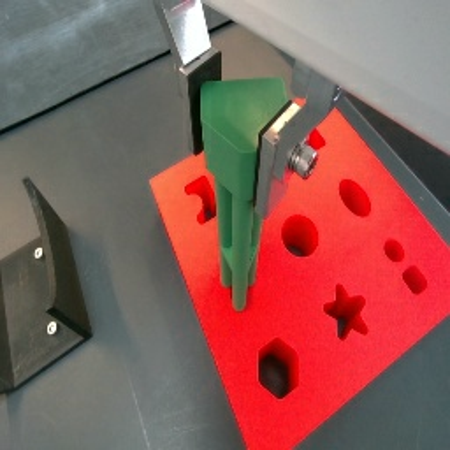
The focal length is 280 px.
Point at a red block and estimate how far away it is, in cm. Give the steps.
Pixel: (352, 275)
Endpoints: (198, 318), (433, 229)
Span in the image = √((433 − 198)² + (318 − 229)²) = 251 px
Real span ≈ 23.0 cm
Distance = focal length × real span ÷ span in the image = 280 × 23.0 ÷ 251 = 25.7 cm
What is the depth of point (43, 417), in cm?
25.6
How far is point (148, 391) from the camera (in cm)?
26.1
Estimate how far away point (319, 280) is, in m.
0.244
